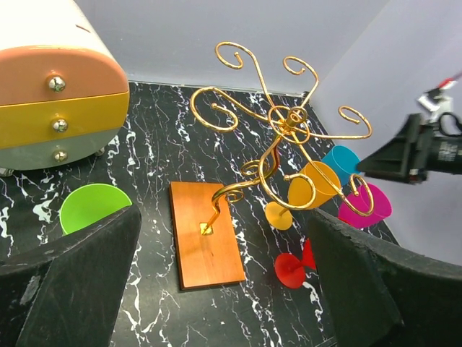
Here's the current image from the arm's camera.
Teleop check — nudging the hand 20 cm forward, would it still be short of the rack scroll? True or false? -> false
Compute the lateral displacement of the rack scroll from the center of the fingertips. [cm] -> left: 3.7
